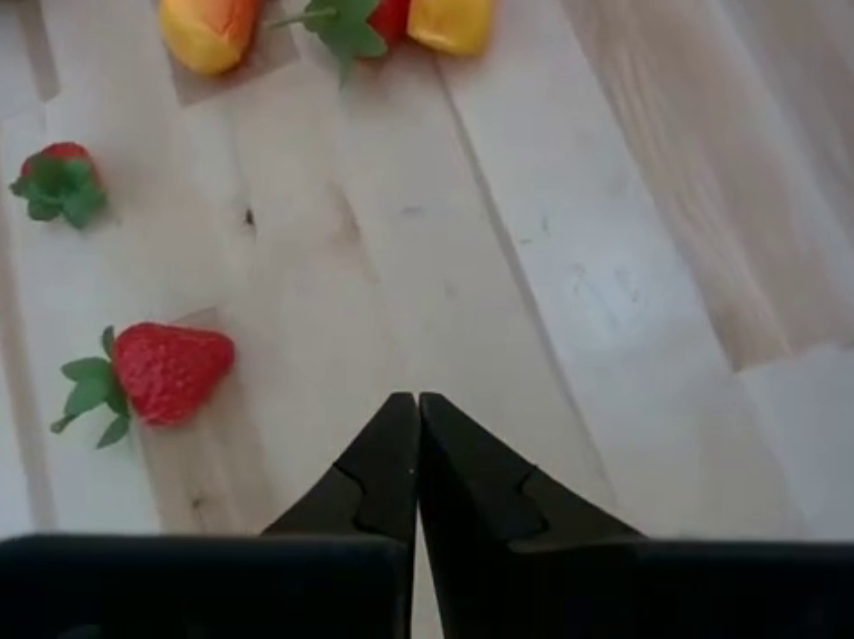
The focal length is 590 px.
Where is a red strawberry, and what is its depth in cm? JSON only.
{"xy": [167, 369], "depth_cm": 16.7}
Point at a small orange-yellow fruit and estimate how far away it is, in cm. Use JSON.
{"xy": [206, 17], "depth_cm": 18.6}
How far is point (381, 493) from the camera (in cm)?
6.7
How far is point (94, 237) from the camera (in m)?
0.207
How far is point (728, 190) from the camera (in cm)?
17.3
